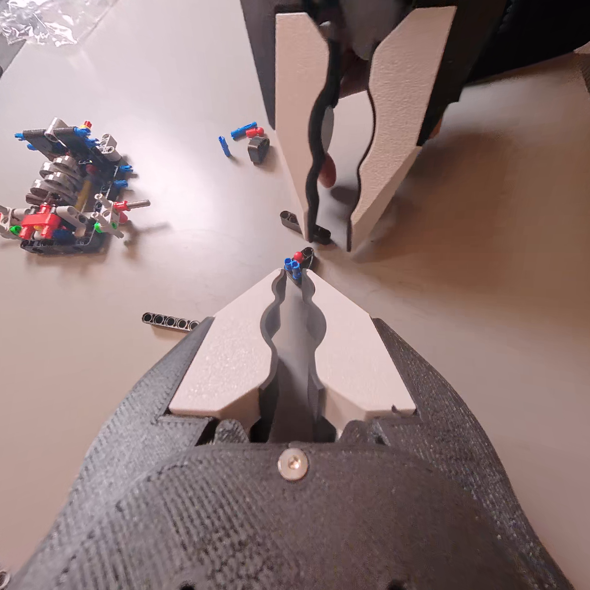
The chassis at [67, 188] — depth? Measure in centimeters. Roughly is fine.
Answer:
18 centimeters
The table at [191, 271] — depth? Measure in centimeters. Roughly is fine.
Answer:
17 centimeters
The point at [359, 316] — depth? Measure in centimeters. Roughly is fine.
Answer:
10 centimeters
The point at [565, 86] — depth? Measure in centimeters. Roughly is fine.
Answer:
20 centimeters
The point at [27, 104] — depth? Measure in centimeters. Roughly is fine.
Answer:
25 centimeters
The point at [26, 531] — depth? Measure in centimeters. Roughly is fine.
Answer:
13 centimeters
